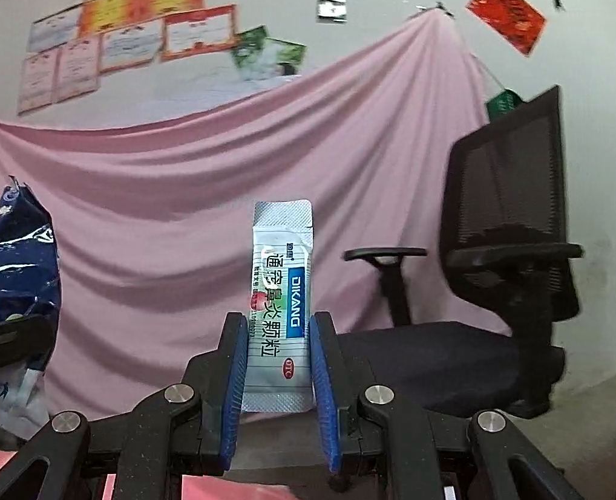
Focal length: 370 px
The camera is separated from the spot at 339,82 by 107 centimetres.
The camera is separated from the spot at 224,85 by 110 centimetres.
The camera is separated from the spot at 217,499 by 30 centimetres.
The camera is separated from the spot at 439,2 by 114 centimetres.
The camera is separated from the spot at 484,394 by 46 centimetres.
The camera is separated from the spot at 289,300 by 12 centimetres.
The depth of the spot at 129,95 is 109 centimetres.
